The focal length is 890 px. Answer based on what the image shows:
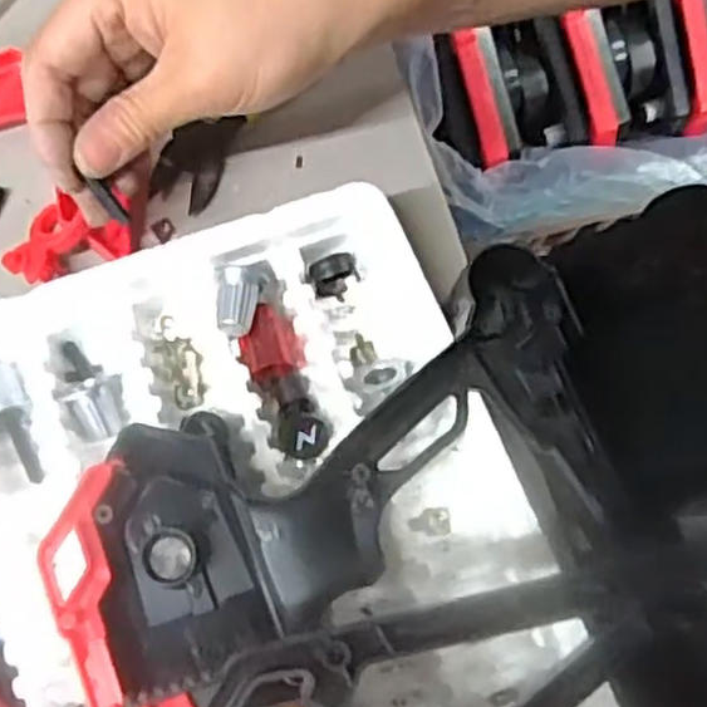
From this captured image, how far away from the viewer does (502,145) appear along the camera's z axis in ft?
2.091

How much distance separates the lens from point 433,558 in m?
0.326

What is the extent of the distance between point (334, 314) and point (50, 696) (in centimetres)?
17.1

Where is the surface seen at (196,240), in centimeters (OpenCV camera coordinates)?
(-5.7, -4.1, 31.7)

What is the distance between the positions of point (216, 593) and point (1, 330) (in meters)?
0.124

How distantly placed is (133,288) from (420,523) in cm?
13.5

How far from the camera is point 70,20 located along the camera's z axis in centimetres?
27.8

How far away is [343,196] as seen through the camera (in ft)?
1.065

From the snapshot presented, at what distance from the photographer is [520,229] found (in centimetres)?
61.1

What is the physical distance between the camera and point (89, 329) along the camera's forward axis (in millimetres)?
327

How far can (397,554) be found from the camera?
11.99 inches

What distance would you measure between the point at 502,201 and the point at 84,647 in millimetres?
432

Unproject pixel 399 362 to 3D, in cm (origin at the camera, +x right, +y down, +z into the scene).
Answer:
(1.6, 0.3, 33.3)

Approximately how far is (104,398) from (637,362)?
0.223 metres

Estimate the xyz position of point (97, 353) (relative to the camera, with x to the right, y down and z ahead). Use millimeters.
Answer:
(-99, 0, 332)

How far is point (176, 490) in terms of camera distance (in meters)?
0.292

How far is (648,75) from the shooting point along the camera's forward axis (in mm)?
657
